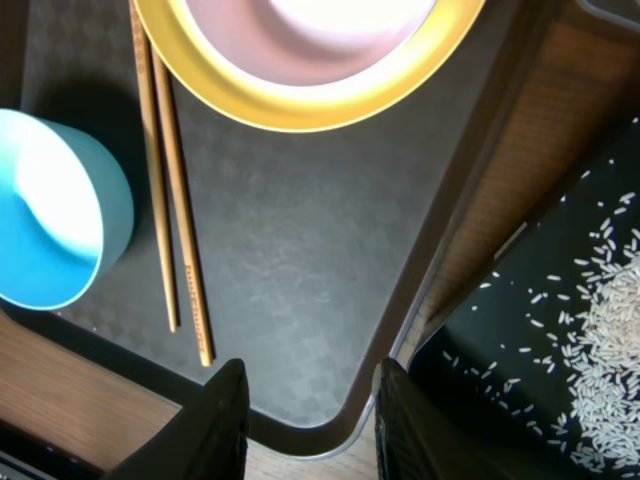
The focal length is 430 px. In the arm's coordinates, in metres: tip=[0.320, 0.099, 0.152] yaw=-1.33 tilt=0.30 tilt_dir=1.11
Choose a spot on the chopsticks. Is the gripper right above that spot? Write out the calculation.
Chopsticks: pixel (179, 200)
Where the gripper would land: (373, 235)
Offset right in the picture ≈ -0.120 m
Offset up in the picture ≈ 0.015 m
Picture right, in the arm's axes = (cos(yaw), sin(yaw)) = (cos(-1.33), sin(-1.33)) = (0.238, -0.971)
Picture up, in the arm's axes = (-sin(yaw), cos(yaw)) = (0.971, 0.238)
Move = offset right * picture right + offset up * picture up = -0.120 * (0.238, -0.971) + 0.015 * (0.971, 0.238) = (-0.014, 0.120) m
Target = tip + move = (0.320, 0.099) + (-0.014, 0.120) = (0.306, 0.219) m
Distance to move = sqrt((-0.014)^2 + 0.120^2) = 0.121 m
Lined up (within 0.02 m)? 0.121 >= 0.02, so no
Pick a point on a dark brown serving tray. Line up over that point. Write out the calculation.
Dark brown serving tray: pixel (311, 267)
Where the gripper would land: (373, 235)
Offset right in the picture ≈ -0.037 m
Offset up in the picture ≈ -0.023 m
Picture right, in the arm's axes = (cos(yaw), sin(yaw)) = (cos(-1.33), sin(-1.33)) = (0.238, -0.971)
Picture up, in the arm's axes = (-sin(yaw), cos(yaw)) = (0.971, 0.238)
Move = offset right * picture right + offset up * picture up = -0.037 * (0.238, -0.971) + (-0.023) * (0.971, 0.238) = (-0.031, 0.030) m
Target = tip + move = (0.320, 0.099) + (-0.031, 0.030) = (0.289, 0.129) m
Distance to move = sqrt((-0.031)^2 + 0.030^2) = 0.043 m
Already lined up (within 0.02 m)? 0.043 >= 0.02, so no
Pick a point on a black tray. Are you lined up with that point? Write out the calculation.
Black tray: pixel (511, 347)
Where the gripper would land: (373, 235)
Offset right in the picture ≈ 0.080 m
Offset up in the picture ≈ -0.061 m
Picture right, in the arm's axes = (cos(yaw), sin(yaw)) = (cos(-1.33), sin(-1.33)) = (0.238, -0.971)
Picture up, in the arm's axes = (-sin(yaw), cos(yaw)) = (0.971, 0.238)
Move = offset right * picture right + offset up * picture up = 0.080 * (0.238, -0.971) + (-0.061) * (0.971, 0.238) = (-0.040, -0.092) m
Target = tip + move = (0.320, 0.099) + (-0.040, -0.092) = (0.280, 0.007) m
Distance to move = sqrt((-0.040)^2 + (-0.092)^2) = 0.100 m
Lined up (within 0.02 m)? 0.100 >= 0.02, so no
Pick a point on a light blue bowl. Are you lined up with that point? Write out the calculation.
Light blue bowl: pixel (31, 207)
Where the gripper would land: (373, 235)
Offset right in the picture ≈ -0.242 m
Offset up in the picture ≈ 0.006 m
Picture right, in the arm's axes = (cos(yaw), sin(yaw)) = (cos(-1.33), sin(-1.33)) = (0.238, -0.971)
Picture up, in the arm's axes = (-sin(yaw), cos(yaw)) = (0.971, 0.238)
Move = offset right * picture right + offset up * picture up = -0.242 * (0.238, -0.971) + 0.006 * (0.971, 0.238) = (-0.052, 0.236) m
Target = tip + move = (0.320, 0.099) + (-0.052, 0.236) = (0.268, 0.335) m
Distance to move = sqrt((-0.052)^2 + 0.236^2) = 0.242 m
Lined up (within 0.02 m)? 0.242 >= 0.02, so no
